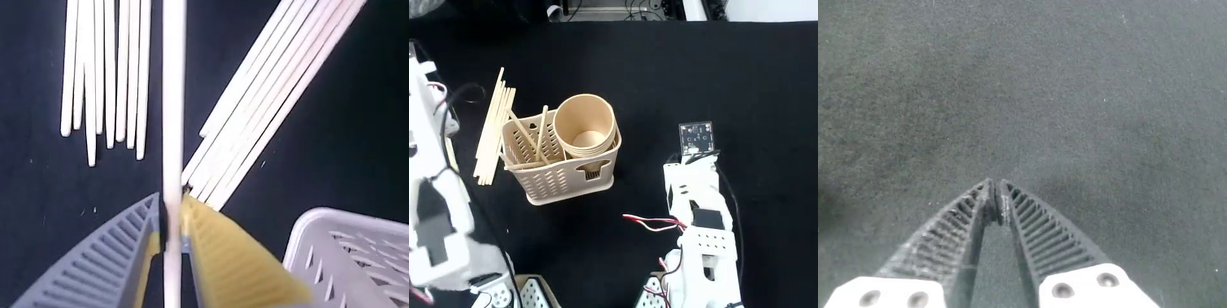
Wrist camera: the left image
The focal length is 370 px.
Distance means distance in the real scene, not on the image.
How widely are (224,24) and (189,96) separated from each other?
46 mm

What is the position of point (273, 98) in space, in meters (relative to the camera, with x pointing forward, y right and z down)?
(0.224, 0.041, -0.033)

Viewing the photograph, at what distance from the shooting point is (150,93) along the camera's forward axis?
0.726 feet

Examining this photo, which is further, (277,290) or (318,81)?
(318,81)

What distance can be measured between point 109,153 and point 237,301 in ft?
0.525

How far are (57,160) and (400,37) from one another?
0.218 metres

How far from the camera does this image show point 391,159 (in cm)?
23.9

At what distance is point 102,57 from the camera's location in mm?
213

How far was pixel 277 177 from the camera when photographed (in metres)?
0.238

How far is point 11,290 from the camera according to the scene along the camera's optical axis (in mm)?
245

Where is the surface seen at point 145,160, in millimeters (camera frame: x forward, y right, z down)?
(230, -37, 4)

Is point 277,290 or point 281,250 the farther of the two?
point 281,250

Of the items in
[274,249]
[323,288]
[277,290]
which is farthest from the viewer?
[274,249]

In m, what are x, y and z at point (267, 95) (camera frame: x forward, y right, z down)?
(0.223, 0.037, -0.035)

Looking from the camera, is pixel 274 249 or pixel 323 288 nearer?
pixel 323 288

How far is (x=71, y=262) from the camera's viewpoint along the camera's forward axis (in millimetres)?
96

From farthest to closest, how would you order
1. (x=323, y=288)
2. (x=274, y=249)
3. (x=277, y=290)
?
(x=274, y=249) > (x=323, y=288) > (x=277, y=290)

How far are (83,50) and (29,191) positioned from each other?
0.095 m

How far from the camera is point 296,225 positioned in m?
0.244

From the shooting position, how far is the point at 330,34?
21.9cm

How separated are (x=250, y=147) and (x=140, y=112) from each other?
71mm

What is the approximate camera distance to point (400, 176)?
242 millimetres

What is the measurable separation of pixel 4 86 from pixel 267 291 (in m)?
0.197
